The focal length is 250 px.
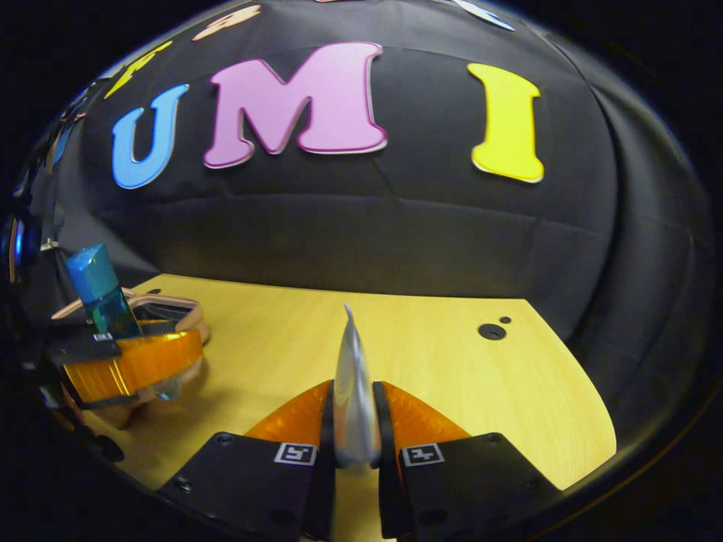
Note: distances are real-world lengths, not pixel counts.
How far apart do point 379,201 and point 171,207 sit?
515 mm

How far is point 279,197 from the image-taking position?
43.1 cm

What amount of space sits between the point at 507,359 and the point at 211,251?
2.240 ft

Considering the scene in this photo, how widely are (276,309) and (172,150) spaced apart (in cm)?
51.0

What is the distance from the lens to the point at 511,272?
467 mm

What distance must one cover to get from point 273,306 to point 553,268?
65.3 cm

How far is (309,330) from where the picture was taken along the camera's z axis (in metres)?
0.404

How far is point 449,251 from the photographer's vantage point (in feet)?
1.510

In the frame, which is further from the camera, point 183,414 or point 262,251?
point 262,251

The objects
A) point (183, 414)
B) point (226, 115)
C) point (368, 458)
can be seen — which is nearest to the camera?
point (368, 458)

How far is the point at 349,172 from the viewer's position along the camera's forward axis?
15.62 inches

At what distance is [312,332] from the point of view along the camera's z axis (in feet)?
1.318

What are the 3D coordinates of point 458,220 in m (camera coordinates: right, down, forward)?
(0.184, -0.110, 0.424)

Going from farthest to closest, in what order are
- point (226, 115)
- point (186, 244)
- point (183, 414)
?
point (186, 244), point (226, 115), point (183, 414)

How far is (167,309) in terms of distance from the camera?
316 millimetres

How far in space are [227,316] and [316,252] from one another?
9.59 inches

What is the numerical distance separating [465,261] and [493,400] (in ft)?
1.041

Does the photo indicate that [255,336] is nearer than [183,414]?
No

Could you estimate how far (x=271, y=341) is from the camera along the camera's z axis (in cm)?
37.0

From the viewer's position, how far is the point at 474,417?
218 mm

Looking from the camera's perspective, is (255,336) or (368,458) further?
(255,336)

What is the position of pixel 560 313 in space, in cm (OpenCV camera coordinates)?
(56.5, 13.0, 49.9)

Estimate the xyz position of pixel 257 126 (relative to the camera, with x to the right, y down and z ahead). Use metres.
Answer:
(-0.196, -0.317, 0.351)
